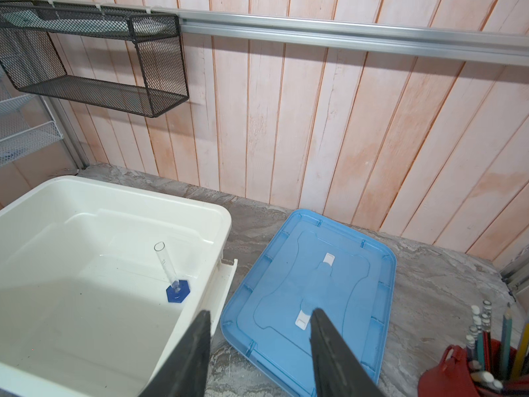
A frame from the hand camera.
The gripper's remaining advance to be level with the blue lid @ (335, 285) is 0.25 metres.
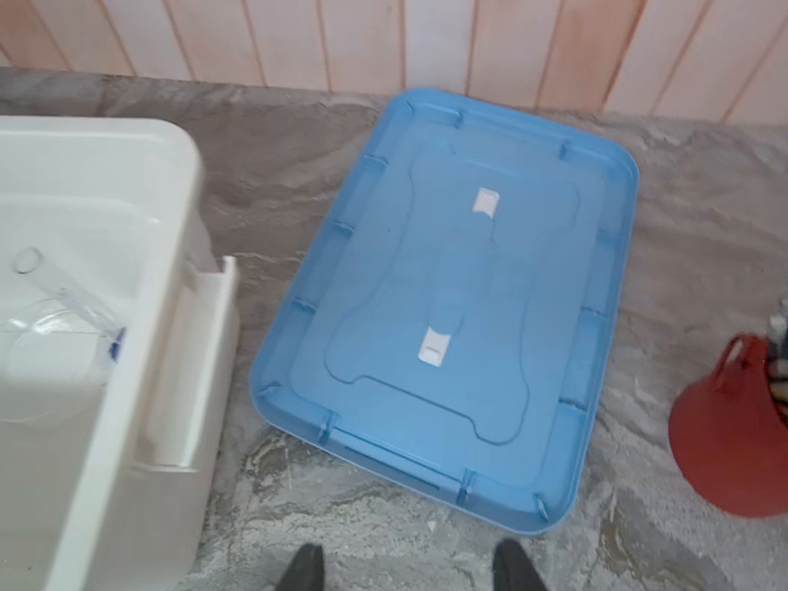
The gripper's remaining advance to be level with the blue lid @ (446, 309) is 0.29 metres.
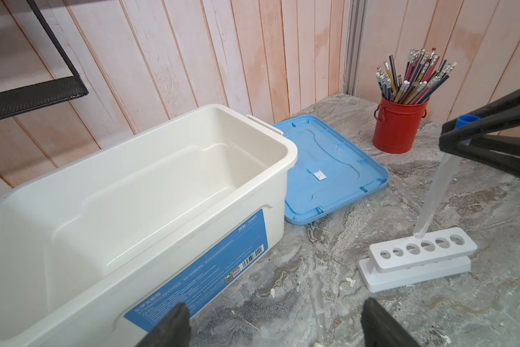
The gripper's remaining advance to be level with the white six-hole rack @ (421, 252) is 0.17 metres.
